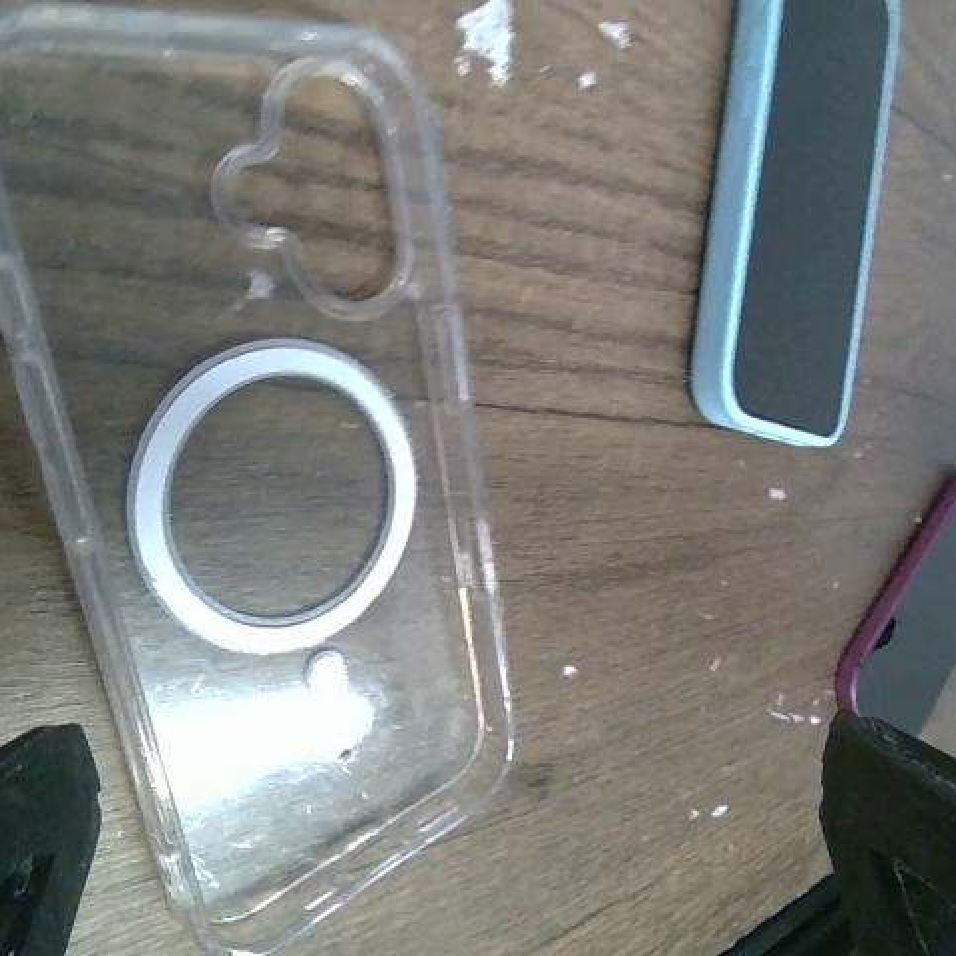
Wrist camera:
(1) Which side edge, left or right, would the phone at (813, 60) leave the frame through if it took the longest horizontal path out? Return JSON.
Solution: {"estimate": "left"}
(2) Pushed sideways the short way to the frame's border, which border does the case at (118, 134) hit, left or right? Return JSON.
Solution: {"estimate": "left"}
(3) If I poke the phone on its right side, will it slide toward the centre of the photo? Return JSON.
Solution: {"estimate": "yes"}
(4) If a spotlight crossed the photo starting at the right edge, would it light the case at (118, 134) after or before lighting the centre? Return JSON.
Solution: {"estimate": "after"}
